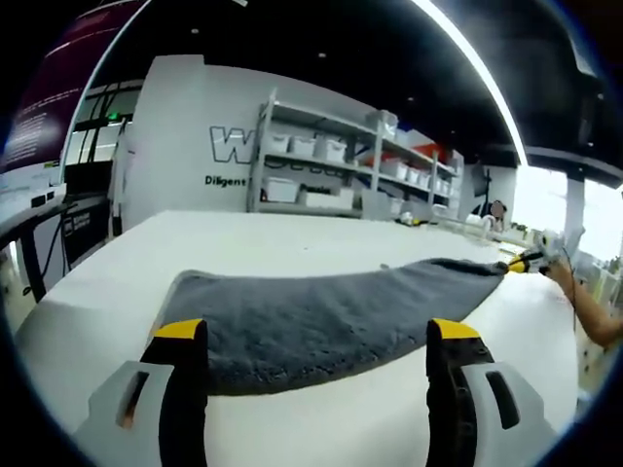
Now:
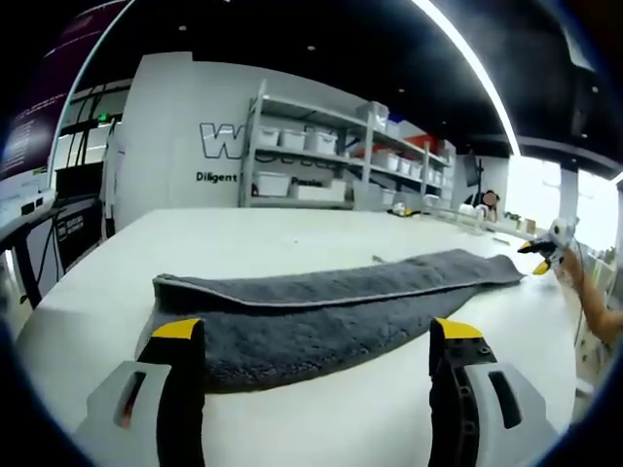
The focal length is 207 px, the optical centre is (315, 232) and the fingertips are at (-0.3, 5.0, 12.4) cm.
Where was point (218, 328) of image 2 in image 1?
[229, 330]
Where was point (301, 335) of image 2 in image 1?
[311, 340]
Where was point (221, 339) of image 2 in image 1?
[232, 341]
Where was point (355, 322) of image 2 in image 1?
[365, 329]
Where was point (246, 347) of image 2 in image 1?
[257, 351]
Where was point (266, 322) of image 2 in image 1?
[277, 326]
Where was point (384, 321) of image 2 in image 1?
[392, 328]
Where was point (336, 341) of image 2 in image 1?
[345, 347]
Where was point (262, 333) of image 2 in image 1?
[273, 337]
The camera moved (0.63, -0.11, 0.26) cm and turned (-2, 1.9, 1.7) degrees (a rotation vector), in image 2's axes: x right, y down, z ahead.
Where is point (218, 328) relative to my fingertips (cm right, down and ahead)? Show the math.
Match in image 1: (229, 330)
Lens distortion: too large to triangulate
Depth by eye ≈ 14.9 cm
Right of the camera ≈ -8.3 cm
Down from the camera ≈ 8.2 cm
Offset = (right, down, depth) - fingertips = (-8.3, 8.2, 14.9) - (-0.3, 5.0, 12.4) = (-8.0, 3.2, 2.5) cm
Would closing now pinch that exact spot? no
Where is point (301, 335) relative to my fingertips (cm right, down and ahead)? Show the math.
Match in image 1: (311, 340)
Lens distortion: small
Without the rotation = (311, 340) rotated by (2, -1.9, -1.7) degrees = (307, 331)
Disparity in x = 307 - 301 = 6 px, too small to triangulate
Depth by eye ≈ 16.4 cm
Right of the camera ≈ -1.3 cm
Down from the camera ≈ 8.9 cm
Offset = (right, down, depth) - fingertips = (-1.3, 8.9, 16.4) - (-0.3, 5.0, 12.4) = (-1.0, 3.9, 4.0) cm
Would closing now pinch that exact spot? no
